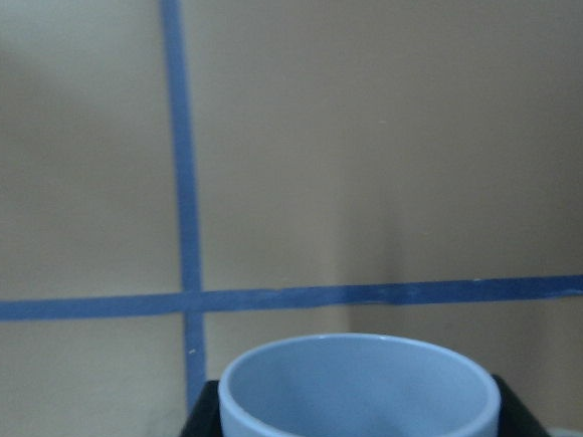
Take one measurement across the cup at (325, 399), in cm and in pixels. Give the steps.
Real span ≈ 8.1 cm
Opposite edges: (220, 399), (500, 399)
Span in the image = 500 - 220 = 280 px
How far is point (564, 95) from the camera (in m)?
0.21
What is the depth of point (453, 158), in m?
0.21
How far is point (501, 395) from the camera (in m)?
0.13
